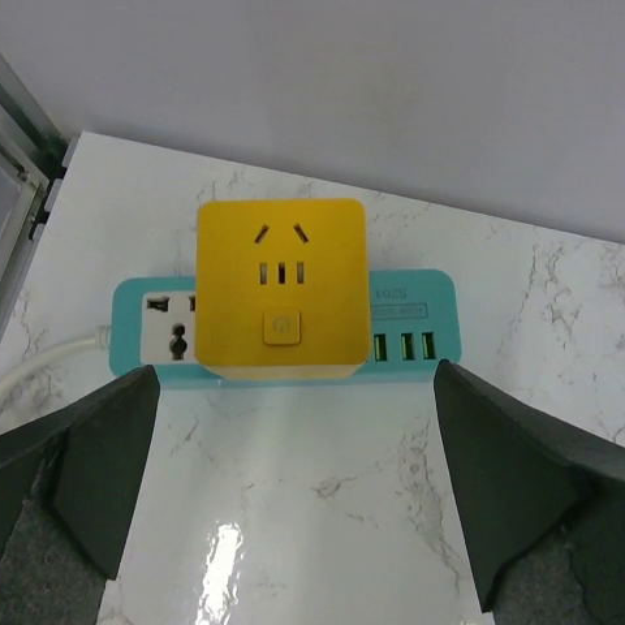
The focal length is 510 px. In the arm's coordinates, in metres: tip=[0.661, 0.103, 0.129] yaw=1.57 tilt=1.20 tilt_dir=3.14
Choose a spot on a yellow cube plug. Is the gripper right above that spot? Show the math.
Yellow cube plug: at (283, 313)
Spot straight below the gripper: (299, 420)
Error right in the image: about -0.004 m
Error up in the image: about 0.026 m
Image right, in the arm's axes = (cos(yaw), sin(yaw)) = (cos(1.57), sin(1.57)) = (0.001, 1.000)
Image up, in the arm's axes = (-sin(yaw), cos(yaw)) = (-1.000, 0.001)
Move = error right * image right + error up * image up = -0.004 * (0.001, 1.000) + 0.026 * (-1.000, 0.001) = (-0.026, -0.004) m
Goal = tip + move = (0.661, 0.103) + (-0.026, -0.004) = (0.635, 0.099) m
Distance to move = sqrt((-0.026)^2 + (-0.004)^2) = 0.026 m
Lined up (within 0.02 m)? 0.026 >= 0.02, so no
